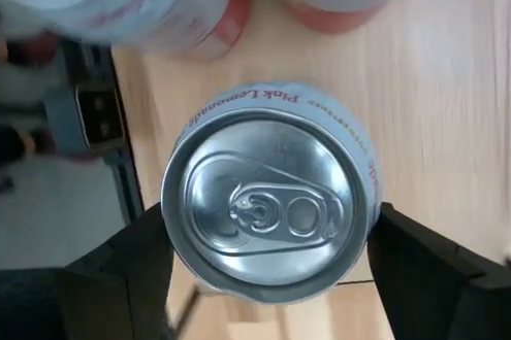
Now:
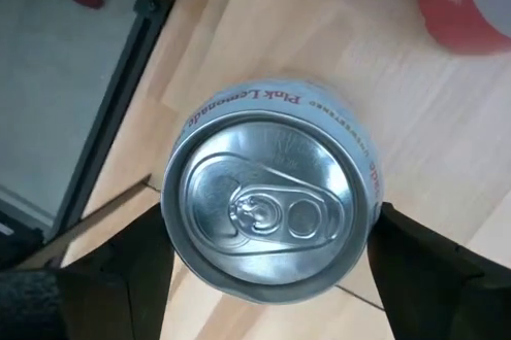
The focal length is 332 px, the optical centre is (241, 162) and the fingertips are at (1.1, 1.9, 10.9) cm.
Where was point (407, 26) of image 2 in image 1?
[299, 37]
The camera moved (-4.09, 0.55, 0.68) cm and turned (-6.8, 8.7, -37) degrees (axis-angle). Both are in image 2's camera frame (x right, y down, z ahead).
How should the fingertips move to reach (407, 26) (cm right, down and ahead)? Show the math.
Match in image 1: (299, 37)
Lens distortion: small
Without the rotation = (299, 37) rotated by (6.8, -8.7, 37) degrees = (329, 44)
Parallax in x = 329 − 407 = -78 px
Pixels from centre = 329 − 241 = 88 px
Depth = (focal length × move right − pixels from centre × move ahead) ÷ parallax = (332 × (-4.09) − 88 × 0.68) ÷ (-78) = (-1357.88 − 59.84) ÷ (-78) = -1417.72 ÷ (-78) = 18.2 cm
Right of the camera ≈ 9.2 cm
Down from the camera ≈ -7.6 cm
From the fingertips = (right, down, depth) − fingertips = (9.2, -7.6, 18.2) − (1.1, 1.9, 10.9) = (8.1, -9.5, 7.3) cm
Would the fingertips close on that exact spot? no
